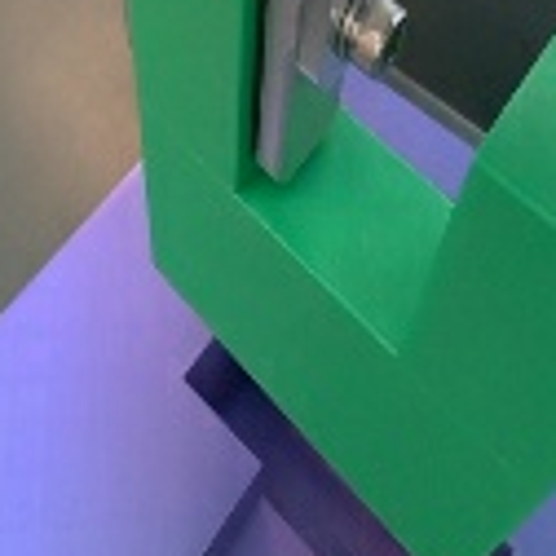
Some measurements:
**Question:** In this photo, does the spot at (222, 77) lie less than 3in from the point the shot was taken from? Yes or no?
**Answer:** no

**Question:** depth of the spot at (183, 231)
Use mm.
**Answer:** 170mm

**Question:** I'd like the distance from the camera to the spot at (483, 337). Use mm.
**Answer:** 115mm

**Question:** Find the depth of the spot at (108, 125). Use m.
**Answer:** 0.349m

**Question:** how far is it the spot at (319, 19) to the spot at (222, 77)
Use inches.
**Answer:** 0.9in

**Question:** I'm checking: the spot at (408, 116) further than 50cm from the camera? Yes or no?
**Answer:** no

